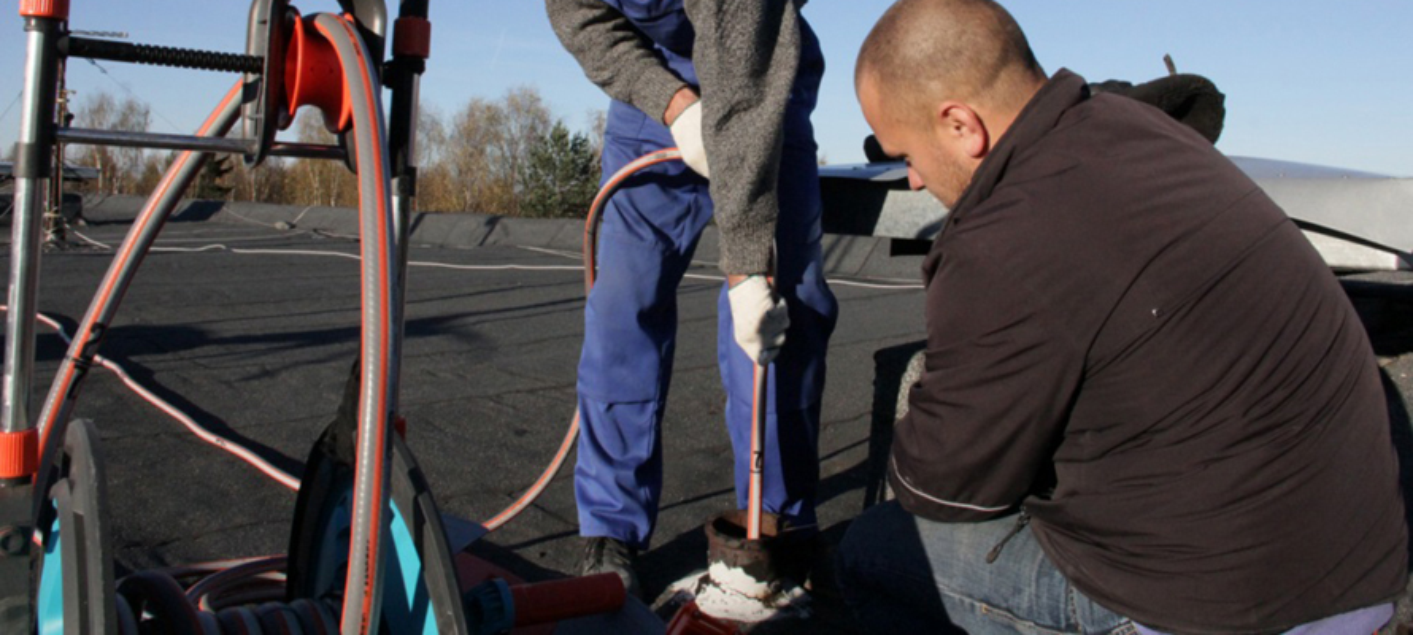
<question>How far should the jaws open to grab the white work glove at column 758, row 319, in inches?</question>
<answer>4.0in</answer>
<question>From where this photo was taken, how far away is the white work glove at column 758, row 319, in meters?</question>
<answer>3.094m</answer>
